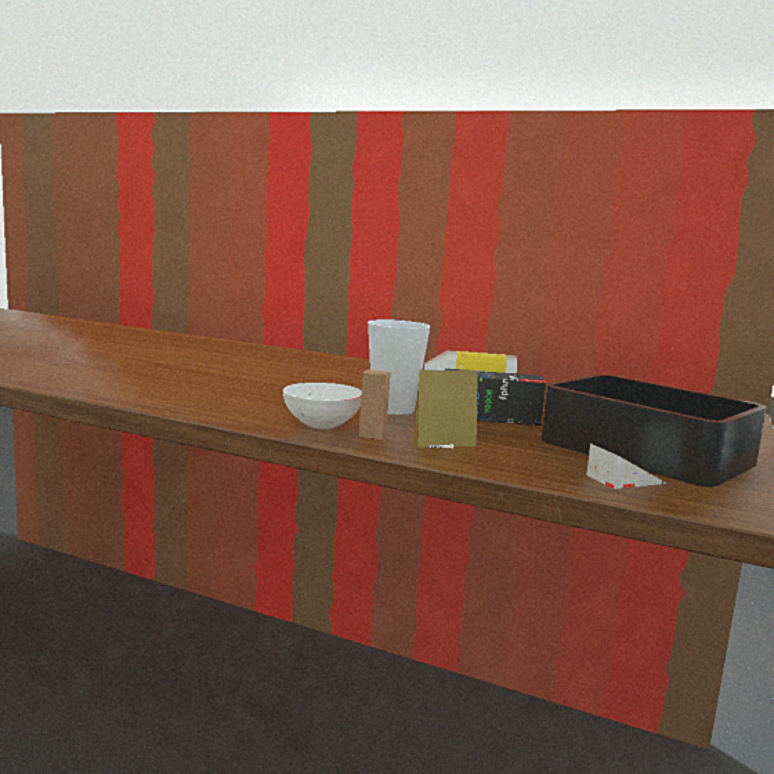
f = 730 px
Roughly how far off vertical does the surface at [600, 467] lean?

0°

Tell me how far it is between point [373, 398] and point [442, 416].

8.0 centimeters

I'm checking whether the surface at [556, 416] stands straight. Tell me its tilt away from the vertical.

0°

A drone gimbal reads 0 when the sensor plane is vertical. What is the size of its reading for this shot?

12°

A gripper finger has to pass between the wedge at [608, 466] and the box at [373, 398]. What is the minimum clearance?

22.7 centimeters

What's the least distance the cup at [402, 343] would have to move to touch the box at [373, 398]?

9.4 centimeters

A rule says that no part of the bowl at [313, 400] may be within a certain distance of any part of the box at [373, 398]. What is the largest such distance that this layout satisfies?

0.8 centimeters

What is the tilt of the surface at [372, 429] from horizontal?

90°

